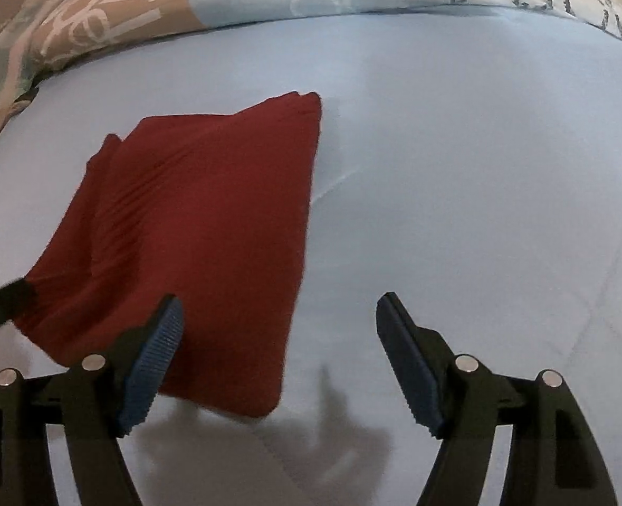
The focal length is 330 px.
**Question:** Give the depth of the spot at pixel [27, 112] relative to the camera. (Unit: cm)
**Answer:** 52.4 cm

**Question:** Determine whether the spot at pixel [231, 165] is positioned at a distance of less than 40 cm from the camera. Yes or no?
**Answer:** Yes

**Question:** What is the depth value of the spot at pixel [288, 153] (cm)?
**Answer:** 24.8 cm

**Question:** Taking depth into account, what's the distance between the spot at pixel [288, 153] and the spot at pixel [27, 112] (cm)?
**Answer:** 78.4 cm

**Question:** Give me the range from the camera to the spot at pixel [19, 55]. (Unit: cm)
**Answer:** 53.7 cm

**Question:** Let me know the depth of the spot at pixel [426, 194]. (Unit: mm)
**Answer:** 272 mm

